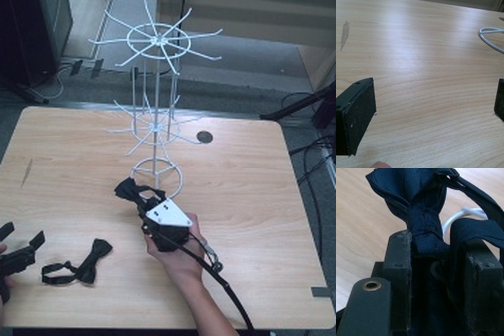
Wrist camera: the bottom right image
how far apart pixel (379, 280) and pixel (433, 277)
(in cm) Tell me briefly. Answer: The estimated distance from pixel (433, 277) to pixel (379, 280) is 2.8 centimetres.
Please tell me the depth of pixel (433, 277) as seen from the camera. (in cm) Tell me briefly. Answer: The z-distance from the camera to pixel (433, 277) is 9.5 centimetres.
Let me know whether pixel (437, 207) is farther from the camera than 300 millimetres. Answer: no
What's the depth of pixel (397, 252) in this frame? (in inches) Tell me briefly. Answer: The camera is separated from pixel (397, 252) by 3.4 inches.
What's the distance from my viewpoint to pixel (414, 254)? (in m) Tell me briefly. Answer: Pixel (414, 254) has a depth from the camera of 0.096 metres.
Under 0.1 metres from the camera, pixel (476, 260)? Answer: yes
